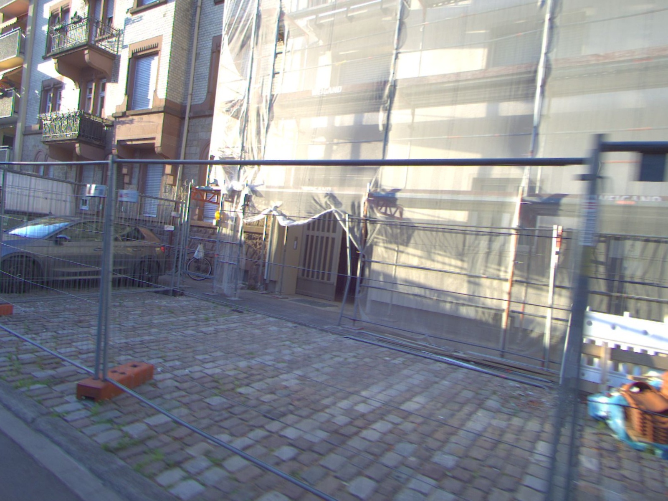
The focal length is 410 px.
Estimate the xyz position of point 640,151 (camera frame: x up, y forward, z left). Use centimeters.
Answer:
(33, 141, -107)

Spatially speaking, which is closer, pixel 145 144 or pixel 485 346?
pixel 485 346

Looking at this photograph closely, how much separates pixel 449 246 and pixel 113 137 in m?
12.4

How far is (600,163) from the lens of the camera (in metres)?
1.42

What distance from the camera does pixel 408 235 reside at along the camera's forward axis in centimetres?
883

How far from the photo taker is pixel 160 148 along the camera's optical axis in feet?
43.3

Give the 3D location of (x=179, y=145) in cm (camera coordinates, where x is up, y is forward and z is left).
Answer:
(330, 1368, 503)

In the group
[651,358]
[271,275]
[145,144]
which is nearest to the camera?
[651,358]

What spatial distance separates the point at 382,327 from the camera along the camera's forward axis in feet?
23.9

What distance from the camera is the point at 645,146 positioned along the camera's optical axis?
1386mm

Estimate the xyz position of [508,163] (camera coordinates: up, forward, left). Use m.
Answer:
(0.37, 1.81, -0.77)

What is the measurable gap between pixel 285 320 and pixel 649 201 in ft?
19.1

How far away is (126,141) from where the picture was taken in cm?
1436

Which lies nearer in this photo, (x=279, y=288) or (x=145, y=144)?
(x=279, y=288)

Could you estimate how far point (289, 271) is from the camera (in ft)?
36.5

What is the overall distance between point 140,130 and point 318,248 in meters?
7.49

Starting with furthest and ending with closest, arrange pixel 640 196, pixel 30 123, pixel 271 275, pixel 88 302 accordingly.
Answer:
pixel 30 123, pixel 271 275, pixel 88 302, pixel 640 196

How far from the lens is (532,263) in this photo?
743 cm

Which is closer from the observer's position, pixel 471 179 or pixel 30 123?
pixel 471 179

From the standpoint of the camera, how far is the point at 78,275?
840 cm

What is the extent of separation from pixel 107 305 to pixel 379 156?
681 cm

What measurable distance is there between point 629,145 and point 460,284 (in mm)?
6993

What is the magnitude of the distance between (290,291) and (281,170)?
311 cm
